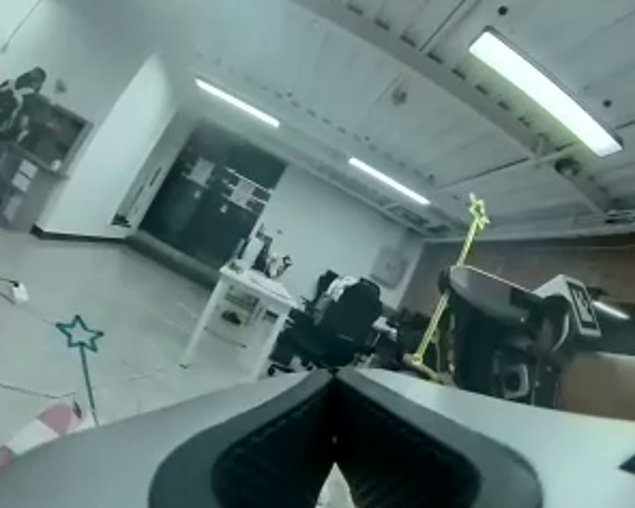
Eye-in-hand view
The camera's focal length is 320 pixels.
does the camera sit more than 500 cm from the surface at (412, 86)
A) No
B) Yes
A) No
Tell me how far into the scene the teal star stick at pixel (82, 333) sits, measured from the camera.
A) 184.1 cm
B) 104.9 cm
A) 184.1 cm
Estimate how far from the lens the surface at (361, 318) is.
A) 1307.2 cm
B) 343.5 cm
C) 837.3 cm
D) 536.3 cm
B) 343.5 cm
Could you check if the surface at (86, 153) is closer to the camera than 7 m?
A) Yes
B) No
A) Yes
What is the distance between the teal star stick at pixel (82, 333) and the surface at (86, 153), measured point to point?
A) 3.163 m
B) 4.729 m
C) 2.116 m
C) 2.116 m
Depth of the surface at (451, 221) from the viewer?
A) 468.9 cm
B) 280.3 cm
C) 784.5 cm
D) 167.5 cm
A) 468.9 cm
